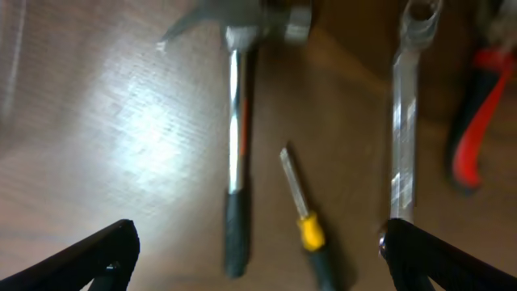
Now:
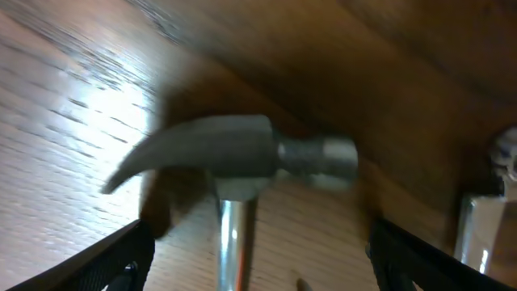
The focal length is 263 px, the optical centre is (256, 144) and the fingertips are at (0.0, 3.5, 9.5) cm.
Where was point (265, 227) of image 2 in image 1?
[262, 95]
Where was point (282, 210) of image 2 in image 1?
[273, 80]
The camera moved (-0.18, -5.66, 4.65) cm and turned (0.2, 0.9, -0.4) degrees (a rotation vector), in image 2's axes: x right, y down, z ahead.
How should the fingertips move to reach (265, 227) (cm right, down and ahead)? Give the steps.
Same point in image 1: (262, 95)
Lens distortion: small
Without the rotation = (262, 95) rotated by (-0.2, -0.9, 0.4) degrees = (258, 96)
Parallax in y = 96 - 227 = -131 px
Pixels from centre = 96 - 144 = -48 px
Depth = (focal length * move down - pixels from centre * move ahead) / parallax = (263 * (-5.66) - (-48) * 4.65) / (-131) = (-1488.58 - (-223.2)) / (-131) = -1265.38 / (-131) = 9.7 cm
Right of the camera = (x - centre x) * depth / focal length = (265 - 256) * 9.7 / 263 = 0.3 cm
Down from the camera = (y - centre y) * depth / focal length = (227 - 144) * 9.7 / 263 = 3.1 cm
Offset = (right, down, depth) - fingertips = (0.3, 3.1, 9.7) - (0.0, 3.5, 9.5) = (0.3, -0.4, 0.2) cm
Between the fingers? yes
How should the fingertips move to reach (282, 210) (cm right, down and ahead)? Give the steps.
Same point in image 1: (273, 80)
Lens distortion: small
Without the rotation = (273, 80) rotated by (-0.2, -0.9, 0.4) degrees = (269, 81)
Parallax in y = 81 - 210 = -129 px
Pixels from centre = 81 - 144 = -63 px
Depth = (focal length * move down - pixels from centre * move ahead) / parallax = (263 * (-5.66) - (-63) * 4.65) / (-129) = (-1488.58 - (-292.95)) / (-129) = -1195.63 / (-129) = 9.3 cm
Right of the camera = (x - centre x) * depth / focal length = (282 - 256) * 9.3 / 263 = 0.9 cm
Down from the camera = (y - centre y) * depth / focal length = (210 - 144) * 9.3 / 263 = 2.3 cm
Offset = (right, down, depth) - fingertips = (0.9, 2.3, 9.3) - (0.0, 3.5, 9.5) = (0.9, -1.2, -0.2) cm
Between the fingers? maybe
